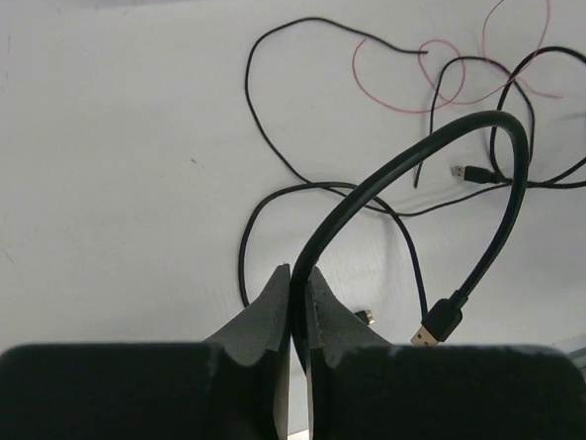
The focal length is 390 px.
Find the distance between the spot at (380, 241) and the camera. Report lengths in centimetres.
Around 39.5 cm

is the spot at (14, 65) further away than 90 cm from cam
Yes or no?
No

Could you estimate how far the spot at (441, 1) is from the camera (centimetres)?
Around 46.1 cm

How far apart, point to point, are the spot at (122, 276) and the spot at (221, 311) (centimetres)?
Around 9.8 cm

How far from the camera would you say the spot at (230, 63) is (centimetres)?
Around 41.5 cm

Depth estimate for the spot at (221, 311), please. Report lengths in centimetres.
Around 36.4 cm

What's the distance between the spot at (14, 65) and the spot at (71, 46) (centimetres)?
Around 5.7 cm

